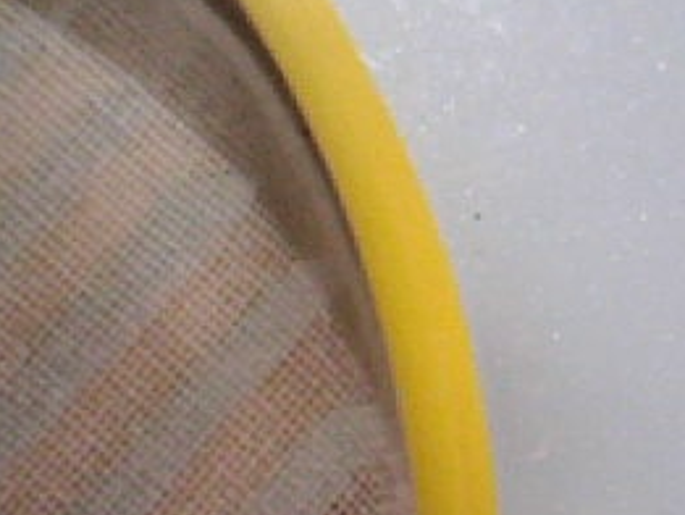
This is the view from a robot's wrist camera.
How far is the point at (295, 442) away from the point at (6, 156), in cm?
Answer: 5.0cm
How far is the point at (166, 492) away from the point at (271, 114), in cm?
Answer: 4.6cm
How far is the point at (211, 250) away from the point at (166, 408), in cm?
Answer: 2.0cm
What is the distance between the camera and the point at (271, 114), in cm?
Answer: 15.1cm
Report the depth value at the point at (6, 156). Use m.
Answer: 0.159m
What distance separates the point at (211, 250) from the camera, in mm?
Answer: 154mm
